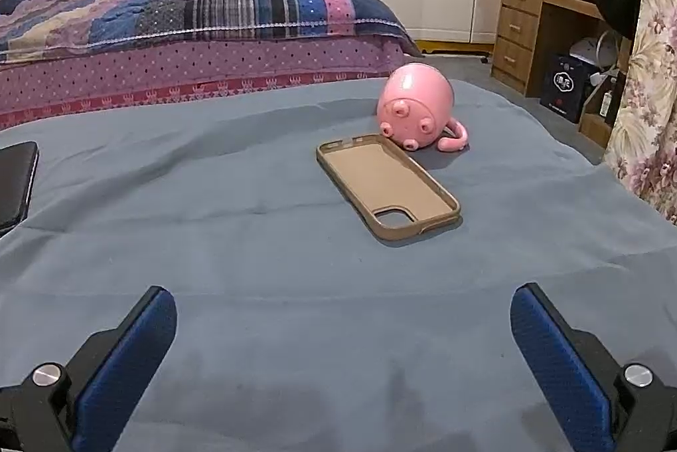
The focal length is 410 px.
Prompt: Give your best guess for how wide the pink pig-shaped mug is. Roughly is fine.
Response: 8 cm

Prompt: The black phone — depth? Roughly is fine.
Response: 29 cm

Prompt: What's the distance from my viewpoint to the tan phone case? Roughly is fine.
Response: 37 cm

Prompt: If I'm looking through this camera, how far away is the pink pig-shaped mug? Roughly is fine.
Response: 38 cm

